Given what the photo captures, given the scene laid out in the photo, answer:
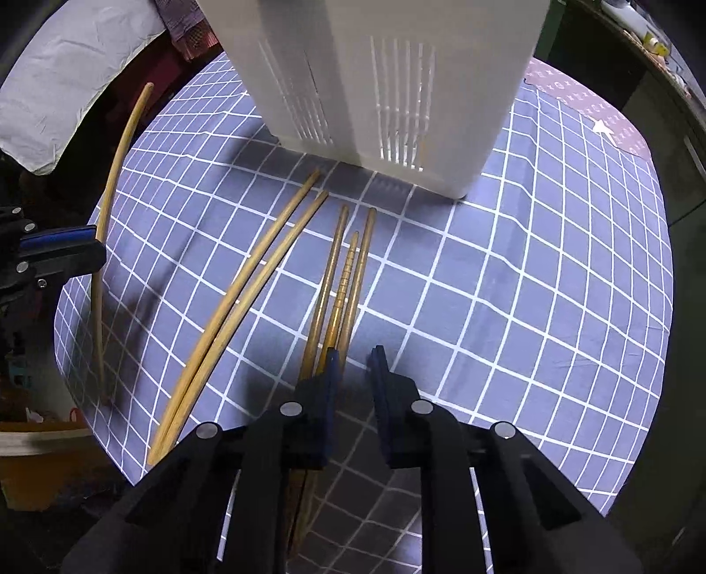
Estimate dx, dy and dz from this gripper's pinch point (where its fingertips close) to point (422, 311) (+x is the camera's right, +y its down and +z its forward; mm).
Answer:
(36, -26, 7)

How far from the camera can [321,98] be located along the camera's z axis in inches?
4.19

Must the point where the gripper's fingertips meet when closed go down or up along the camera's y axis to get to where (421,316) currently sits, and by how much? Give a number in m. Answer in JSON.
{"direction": "up", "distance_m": 0.024}

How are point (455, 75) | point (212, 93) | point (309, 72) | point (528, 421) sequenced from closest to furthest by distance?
point (455, 75) < point (309, 72) < point (528, 421) < point (212, 93)

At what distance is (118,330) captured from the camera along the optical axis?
0.532 feet

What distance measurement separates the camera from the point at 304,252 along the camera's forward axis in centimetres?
15.2

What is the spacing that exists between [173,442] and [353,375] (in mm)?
135

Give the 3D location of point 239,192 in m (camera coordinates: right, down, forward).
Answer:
(-0.077, -0.069, 0.169)

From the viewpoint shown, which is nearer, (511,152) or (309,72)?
(309,72)

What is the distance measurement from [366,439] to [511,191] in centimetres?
17.0

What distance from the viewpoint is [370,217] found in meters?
0.151

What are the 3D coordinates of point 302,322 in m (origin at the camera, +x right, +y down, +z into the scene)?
(-0.026, 0.017, 0.144)

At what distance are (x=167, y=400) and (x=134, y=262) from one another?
0.382 ft

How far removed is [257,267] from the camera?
0.503 feet

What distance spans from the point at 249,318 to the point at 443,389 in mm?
113

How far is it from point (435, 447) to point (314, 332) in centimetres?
9.1

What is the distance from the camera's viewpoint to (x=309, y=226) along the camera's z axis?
0.510 feet

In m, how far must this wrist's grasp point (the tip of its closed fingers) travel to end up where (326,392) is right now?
0.040

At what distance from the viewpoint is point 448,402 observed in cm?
12.4

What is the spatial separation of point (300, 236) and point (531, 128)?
0.200 m

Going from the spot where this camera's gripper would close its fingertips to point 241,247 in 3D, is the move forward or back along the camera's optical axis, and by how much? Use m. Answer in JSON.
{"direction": "forward", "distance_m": 0.030}

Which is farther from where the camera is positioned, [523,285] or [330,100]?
[523,285]

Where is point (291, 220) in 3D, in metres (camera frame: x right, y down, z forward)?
(-0.036, -0.043, 0.158)

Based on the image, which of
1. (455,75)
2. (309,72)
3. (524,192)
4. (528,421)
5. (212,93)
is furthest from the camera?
(212,93)

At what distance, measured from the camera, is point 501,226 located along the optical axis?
139mm

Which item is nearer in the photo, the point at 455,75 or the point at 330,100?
the point at 455,75

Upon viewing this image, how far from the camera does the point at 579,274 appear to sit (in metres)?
0.127
